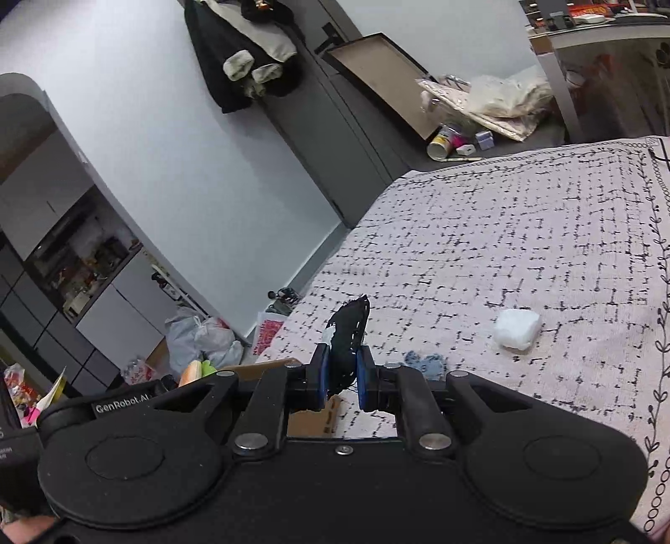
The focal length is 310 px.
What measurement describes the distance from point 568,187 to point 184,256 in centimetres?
141.6

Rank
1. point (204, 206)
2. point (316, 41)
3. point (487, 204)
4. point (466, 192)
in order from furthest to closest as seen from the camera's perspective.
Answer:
point (204, 206) → point (316, 41) → point (466, 192) → point (487, 204)

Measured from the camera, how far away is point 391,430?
310mm

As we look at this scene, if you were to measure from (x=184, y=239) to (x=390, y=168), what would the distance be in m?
1.013

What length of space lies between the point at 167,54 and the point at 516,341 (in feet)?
5.789

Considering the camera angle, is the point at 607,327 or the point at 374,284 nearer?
the point at 607,327

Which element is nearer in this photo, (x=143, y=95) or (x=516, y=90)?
(x=516, y=90)

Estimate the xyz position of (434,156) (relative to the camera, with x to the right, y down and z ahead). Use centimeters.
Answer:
(26.3, -35.1, 85.1)

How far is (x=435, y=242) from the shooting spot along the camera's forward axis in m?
0.516

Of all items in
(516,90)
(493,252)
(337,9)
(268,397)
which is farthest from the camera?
(337,9)

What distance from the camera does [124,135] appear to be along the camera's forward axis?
1037mm

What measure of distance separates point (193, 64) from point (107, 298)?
1820 mm

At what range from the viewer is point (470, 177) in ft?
1.943

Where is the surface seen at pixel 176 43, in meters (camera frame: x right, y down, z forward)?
(-0.853, -1.182, 1.086)

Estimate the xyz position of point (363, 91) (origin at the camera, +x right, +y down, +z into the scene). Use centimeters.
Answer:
(5.5, -53.4, 79.5)

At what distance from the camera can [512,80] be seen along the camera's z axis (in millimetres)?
685

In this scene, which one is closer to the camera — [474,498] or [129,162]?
[474,498]

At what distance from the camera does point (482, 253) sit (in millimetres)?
420

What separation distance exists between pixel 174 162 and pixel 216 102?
13.91 inches

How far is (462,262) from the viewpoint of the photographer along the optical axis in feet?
1.425

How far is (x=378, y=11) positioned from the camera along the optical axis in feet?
2.717

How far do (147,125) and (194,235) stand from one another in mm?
589

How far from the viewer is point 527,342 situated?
10.34 inches
